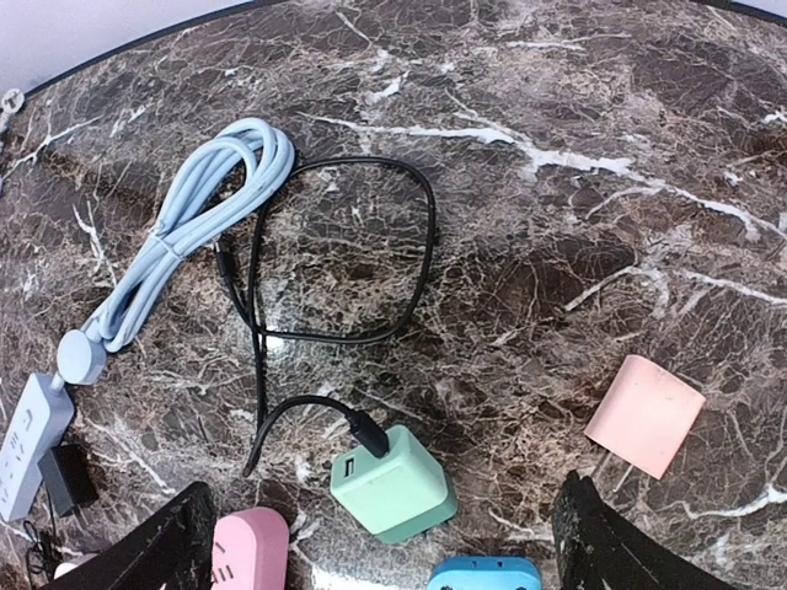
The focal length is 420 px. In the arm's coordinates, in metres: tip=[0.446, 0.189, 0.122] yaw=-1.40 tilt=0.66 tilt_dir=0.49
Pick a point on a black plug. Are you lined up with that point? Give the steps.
Black plug: at (364, 429)
Spot straight below the gripper: (429, 450)
Offset right in the image ≈ -0.023 m
Offset up in the image ≈ 0.011 m
Image right, in the arm's axes = (cos(yaw), sin(yaw)) = (cos(-1.40), sin(-1.40)) = (0.170, -0.985)
Image up, in the arm's axes = (-sin(yaw), cos(yaw)) = (0.985, 0.170)
Move = offset right * image right + offset up * image up = -0.023 * (0.170, -0.985) + 0.011 * (0.985, 0.170) = (0.007, 0.025) m
New position = tip + move = (0.446, 0.189) + (0.007, 0.025) = (0.453, 0.214) m
Distance to move = sqrt(0.007^2 + 0.025^2) = 0.026 m
Lined up (within 0.02 m)? 0.026 >= 0.02, so no
